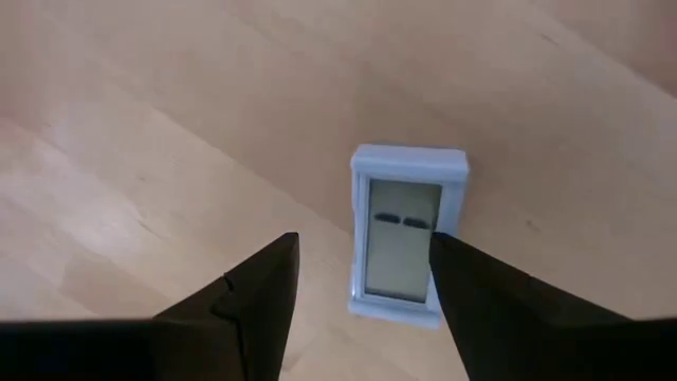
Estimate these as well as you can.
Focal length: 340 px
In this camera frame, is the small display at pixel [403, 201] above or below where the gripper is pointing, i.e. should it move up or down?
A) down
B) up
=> B
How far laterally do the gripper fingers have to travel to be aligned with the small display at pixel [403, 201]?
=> right by 1.1 centimetres
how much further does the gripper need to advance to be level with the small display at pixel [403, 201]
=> 0.7 centimetres
